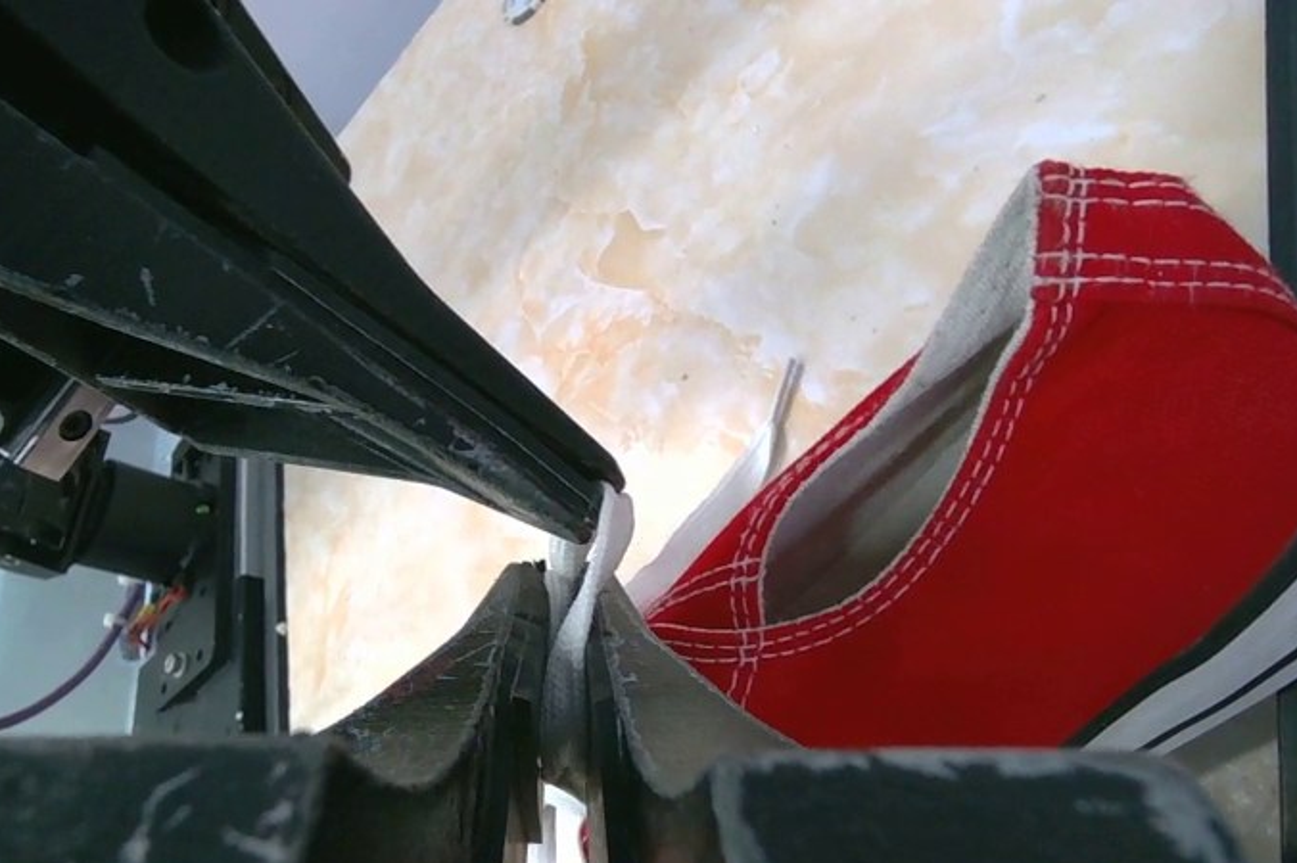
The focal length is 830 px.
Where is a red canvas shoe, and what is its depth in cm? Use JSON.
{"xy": [1063, 551], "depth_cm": 12.2}
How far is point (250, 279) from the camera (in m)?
0.098
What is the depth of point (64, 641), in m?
0.629
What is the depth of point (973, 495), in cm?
12.9
